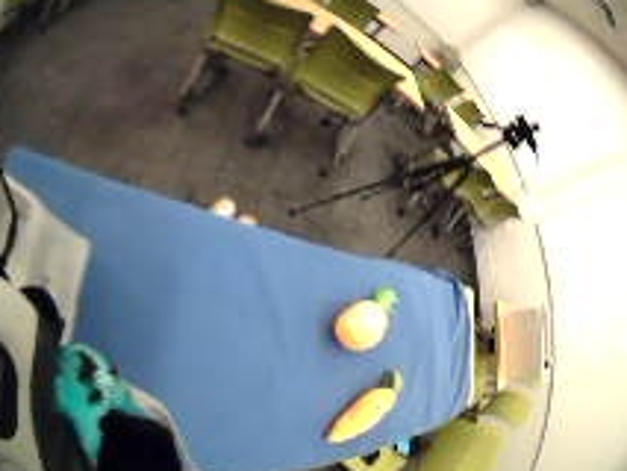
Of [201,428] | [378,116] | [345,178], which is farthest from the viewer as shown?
[378,116]

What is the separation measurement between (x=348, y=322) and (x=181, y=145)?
4.166ft

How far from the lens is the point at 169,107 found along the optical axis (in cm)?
111.4

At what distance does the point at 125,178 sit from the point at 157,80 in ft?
2.642

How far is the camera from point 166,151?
40.92 inches

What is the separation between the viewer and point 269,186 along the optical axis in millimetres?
1294

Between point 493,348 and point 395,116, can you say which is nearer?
point 493,348

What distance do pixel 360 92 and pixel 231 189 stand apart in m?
0.831

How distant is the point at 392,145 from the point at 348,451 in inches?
96.43

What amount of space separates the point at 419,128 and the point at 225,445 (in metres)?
3.539

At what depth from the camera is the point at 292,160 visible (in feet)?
4.745

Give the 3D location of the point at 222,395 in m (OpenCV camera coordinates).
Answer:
(-0.143, 0.244, 0.272)

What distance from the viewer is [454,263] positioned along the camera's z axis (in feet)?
6.827

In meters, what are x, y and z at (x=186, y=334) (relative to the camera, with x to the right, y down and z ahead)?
(-0.189, 0.143, 0.281)

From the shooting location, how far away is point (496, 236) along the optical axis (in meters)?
2.163

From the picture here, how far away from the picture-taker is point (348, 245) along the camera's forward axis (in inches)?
57.12

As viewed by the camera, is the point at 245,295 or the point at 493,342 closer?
the point at 245,295

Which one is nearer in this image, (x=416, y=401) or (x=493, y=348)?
(x=416, y=401)

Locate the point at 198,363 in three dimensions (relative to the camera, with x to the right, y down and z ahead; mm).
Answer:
(-173, 188, 275)

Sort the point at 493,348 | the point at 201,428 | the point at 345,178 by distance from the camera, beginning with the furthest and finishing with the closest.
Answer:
1. the point at 345,178
2. the point at 493,348
3. the point at 201,428

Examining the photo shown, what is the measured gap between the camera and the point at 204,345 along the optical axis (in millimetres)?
288

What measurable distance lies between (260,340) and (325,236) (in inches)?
42.18

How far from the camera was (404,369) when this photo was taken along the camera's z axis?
1.543 feet
